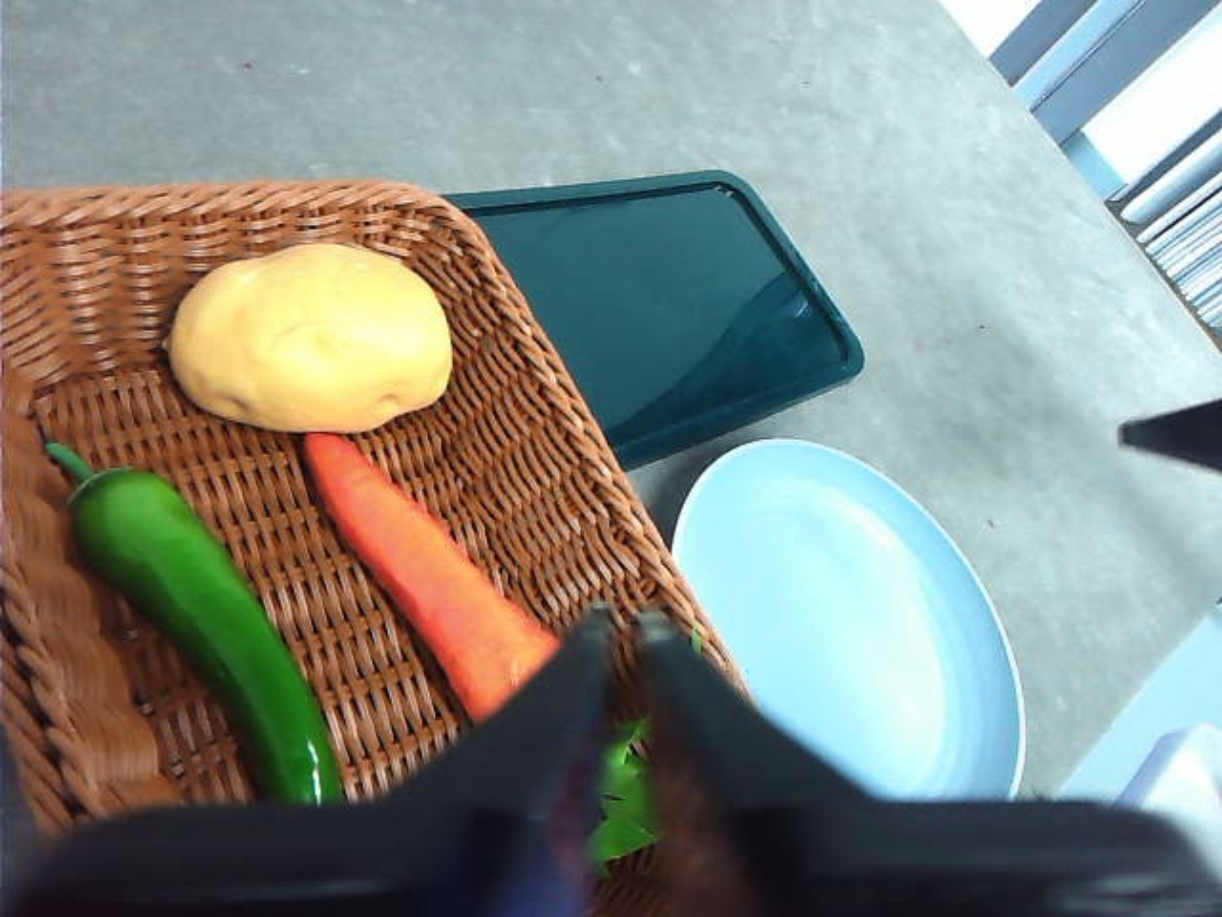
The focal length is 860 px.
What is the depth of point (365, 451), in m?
0.33
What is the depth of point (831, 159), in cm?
66.5
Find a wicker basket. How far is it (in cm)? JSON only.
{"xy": [520, 432], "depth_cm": 33.7}
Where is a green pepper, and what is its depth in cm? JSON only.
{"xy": [193, 591], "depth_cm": 25.0}
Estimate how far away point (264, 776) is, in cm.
24.4
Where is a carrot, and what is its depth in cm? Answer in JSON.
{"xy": [432, 564], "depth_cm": 29.0}
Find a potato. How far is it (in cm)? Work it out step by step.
Location: (308, 337)
Edge pixels: (310, 245), (310, 430)
Apparent size = 430 − 245 = 185 px
Physical size ≈ 6.3 cm
Distance from the camera = focal length × physical size / apparent size = 860 × 6.3 / 185 = 29.3 cm
